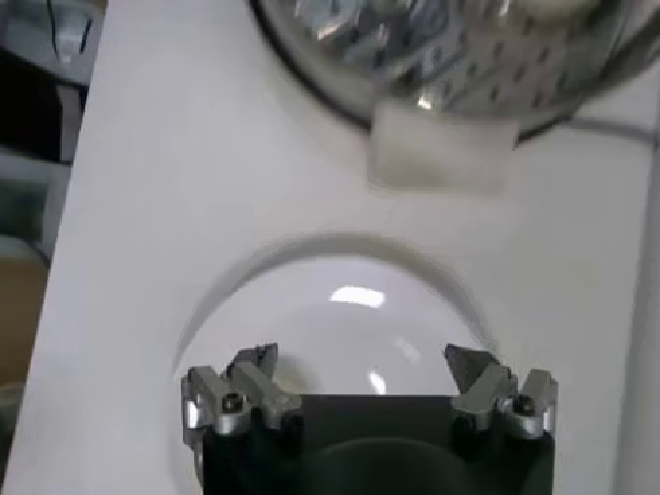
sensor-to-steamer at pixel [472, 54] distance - 314 millimeters
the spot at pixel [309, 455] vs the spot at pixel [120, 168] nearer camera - The spot at pixel [309, 455]
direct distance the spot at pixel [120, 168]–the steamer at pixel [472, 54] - 334 millimeters
